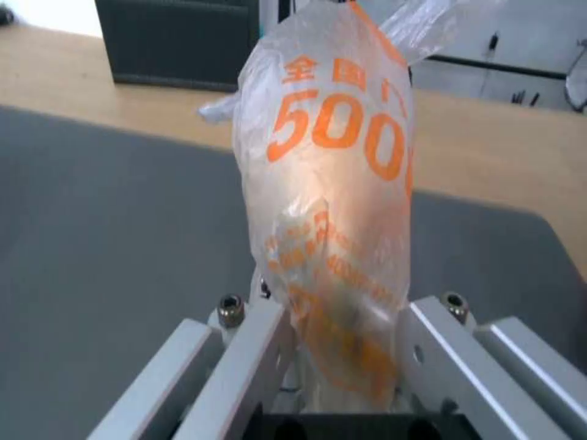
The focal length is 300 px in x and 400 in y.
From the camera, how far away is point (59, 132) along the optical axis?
0.295 meters

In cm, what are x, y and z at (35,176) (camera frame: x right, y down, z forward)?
(-22.3, -2.9, 25.4)

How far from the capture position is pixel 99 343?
178 mm

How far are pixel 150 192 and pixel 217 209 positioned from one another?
61mm

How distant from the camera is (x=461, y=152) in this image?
387mm

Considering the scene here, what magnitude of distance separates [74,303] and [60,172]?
120 mm

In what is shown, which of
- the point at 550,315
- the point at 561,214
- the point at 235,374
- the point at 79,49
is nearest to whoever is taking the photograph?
the point at 235,374

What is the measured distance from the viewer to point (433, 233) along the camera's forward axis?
0.278 meters

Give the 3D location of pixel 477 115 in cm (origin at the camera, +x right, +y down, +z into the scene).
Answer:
(29.1, -12.7, 46.9)

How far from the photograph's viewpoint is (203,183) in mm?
277

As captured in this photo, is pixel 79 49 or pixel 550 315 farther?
pixel 79 49

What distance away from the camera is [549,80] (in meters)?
2.283

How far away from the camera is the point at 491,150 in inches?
15.87

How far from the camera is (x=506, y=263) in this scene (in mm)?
267

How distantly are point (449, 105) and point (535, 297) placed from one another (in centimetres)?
30.3

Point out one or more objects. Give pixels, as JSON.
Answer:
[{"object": "clear bag", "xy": [333, 201]}]

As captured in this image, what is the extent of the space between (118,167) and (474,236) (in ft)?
1.112

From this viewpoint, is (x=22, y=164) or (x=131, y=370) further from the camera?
(x=22, y=164)
